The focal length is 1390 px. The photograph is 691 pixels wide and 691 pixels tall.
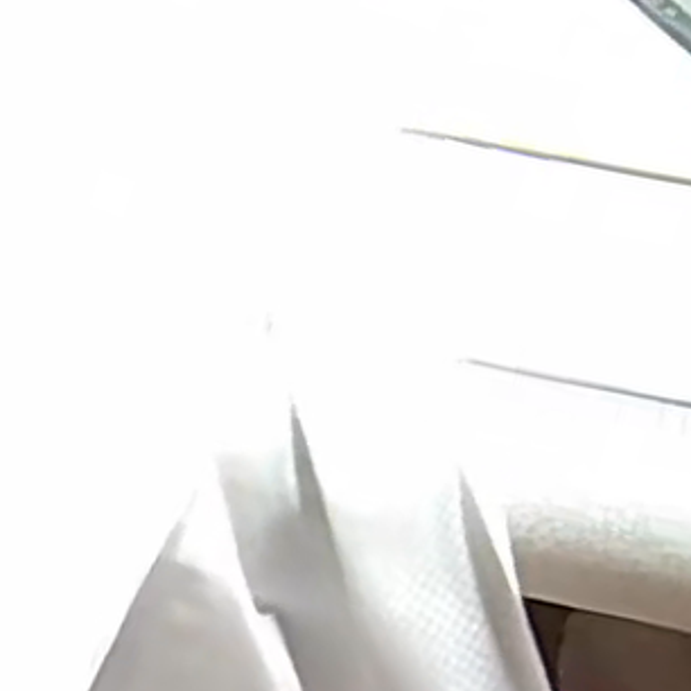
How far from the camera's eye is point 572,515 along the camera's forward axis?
323mm

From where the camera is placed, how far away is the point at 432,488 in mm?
319

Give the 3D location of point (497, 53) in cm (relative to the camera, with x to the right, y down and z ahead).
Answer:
(4.2, -8.0, 39.0)

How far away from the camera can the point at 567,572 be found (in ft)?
1.062

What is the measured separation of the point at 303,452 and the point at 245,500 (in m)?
0.020

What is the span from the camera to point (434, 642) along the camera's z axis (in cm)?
32.0

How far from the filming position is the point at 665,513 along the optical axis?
322 mm

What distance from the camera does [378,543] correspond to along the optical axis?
31.8cm

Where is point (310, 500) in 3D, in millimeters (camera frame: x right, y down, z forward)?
(-8, 36, 321)

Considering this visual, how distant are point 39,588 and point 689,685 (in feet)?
0.941

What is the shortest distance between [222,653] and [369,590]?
41 millimetres

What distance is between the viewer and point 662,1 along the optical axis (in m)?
0.393

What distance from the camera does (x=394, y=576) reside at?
31.9 centimetres

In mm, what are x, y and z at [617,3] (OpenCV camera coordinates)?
(75, -94, 394)

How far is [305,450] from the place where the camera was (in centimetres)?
31.8

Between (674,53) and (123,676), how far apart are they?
0.221 metres

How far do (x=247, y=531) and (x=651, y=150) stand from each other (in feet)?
0.485
